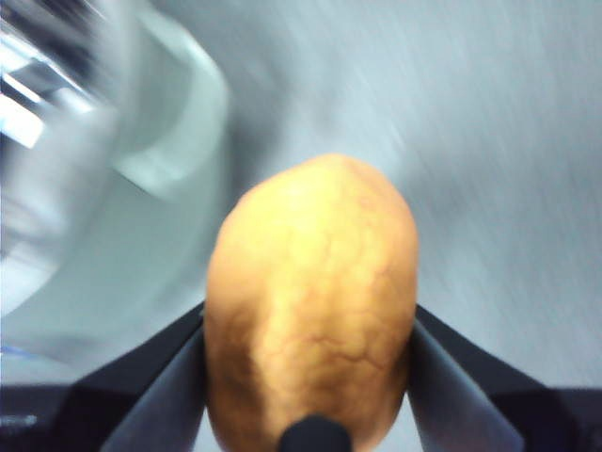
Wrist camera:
Is the potato near (310, 301) nearer the camera than the pot near (123, 188) is?
Answer:
Yes.
Work out whether the spot at (66, 372) or the spot at (112, 154) is the more distant one.
Answer:
The spot at (66, 372).
Compare the depth of the spot at (565, 270) and the spot at (176, 131); which is closer to the camera?
Answer:
The spot at (176, 131).
